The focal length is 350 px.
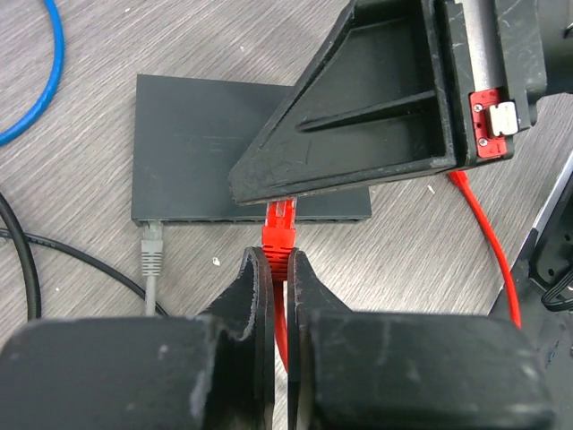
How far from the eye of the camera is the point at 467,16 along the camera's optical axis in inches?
4.11

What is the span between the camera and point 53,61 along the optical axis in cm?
24.3

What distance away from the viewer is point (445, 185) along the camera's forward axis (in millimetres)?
300

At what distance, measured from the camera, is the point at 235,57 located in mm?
280

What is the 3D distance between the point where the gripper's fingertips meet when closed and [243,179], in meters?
0.038

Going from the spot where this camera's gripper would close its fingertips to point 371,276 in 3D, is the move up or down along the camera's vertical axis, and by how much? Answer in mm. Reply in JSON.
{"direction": "down", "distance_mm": 26}

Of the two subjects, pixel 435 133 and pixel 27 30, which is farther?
pixel 27 30

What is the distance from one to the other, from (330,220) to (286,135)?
0.429ft

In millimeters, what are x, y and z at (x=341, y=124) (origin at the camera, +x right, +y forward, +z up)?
(20, 128, 33)

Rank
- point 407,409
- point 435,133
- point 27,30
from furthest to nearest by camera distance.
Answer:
1. point 27,30
2. point 435,133
3. point 407,409

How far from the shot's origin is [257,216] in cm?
22.7

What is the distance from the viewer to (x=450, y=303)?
273 millimetres

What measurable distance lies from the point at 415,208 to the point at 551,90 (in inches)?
6.61

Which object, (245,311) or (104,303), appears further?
(104,303)

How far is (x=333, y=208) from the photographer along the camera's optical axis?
242 mm

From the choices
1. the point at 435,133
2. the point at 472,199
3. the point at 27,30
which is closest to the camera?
the point at 435,133

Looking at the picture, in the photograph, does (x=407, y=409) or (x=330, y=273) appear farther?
(x=330, y=273)

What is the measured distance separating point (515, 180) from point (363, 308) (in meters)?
0.196

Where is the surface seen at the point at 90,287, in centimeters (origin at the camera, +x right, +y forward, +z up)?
(-12.1, 21.4, -4.3)

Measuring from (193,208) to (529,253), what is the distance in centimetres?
28.5

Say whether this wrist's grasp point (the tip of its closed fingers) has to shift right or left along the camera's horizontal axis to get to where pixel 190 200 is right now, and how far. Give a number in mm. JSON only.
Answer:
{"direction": "left", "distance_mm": 57}

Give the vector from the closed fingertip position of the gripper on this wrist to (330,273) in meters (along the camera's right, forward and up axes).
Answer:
(0.035, 0.105, -0.023)

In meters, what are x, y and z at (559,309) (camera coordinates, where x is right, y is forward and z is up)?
(0.223, 0.285, -0.076)

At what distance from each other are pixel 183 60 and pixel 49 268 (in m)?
0.174

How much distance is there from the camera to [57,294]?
20.9 cm

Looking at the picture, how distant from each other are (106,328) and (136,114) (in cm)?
21.9

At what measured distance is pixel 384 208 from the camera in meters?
0.279
